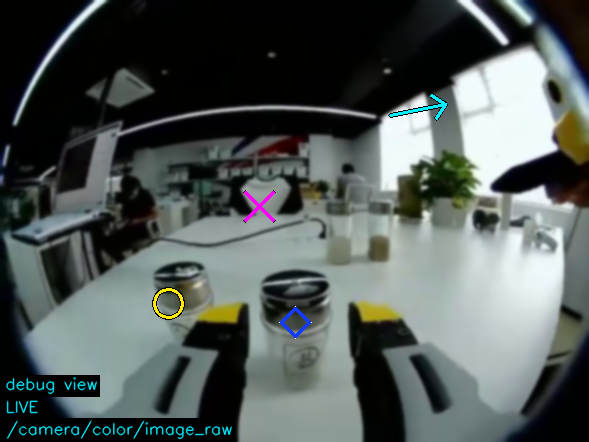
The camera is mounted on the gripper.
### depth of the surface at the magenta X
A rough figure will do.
4 feet from the camera.

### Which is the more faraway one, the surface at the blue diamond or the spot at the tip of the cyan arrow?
That's the spot at the tip of the cyan arrow.

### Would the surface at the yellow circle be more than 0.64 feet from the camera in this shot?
no

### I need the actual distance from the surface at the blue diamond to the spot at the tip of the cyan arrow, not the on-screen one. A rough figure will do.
Around 11 feet, point to point.

